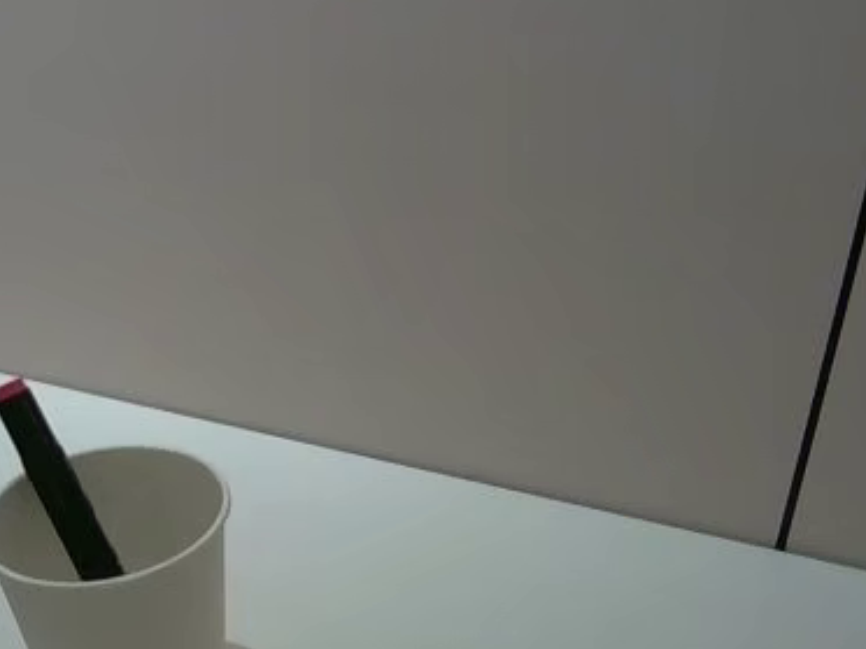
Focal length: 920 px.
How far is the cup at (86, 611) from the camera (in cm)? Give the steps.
True size ~ 7.5 cm
Edges: (12, 610), (224, 615)
Size in pixels = sqrt((224 - 12)**2 + (615 - 610)**2) = 212 px
Distance from the camera = focal length * true size / size in pixels = 920 * 7.5 / 212 = 32.5 cm
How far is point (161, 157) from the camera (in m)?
0.525
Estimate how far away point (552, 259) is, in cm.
45.3
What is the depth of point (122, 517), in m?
0.366
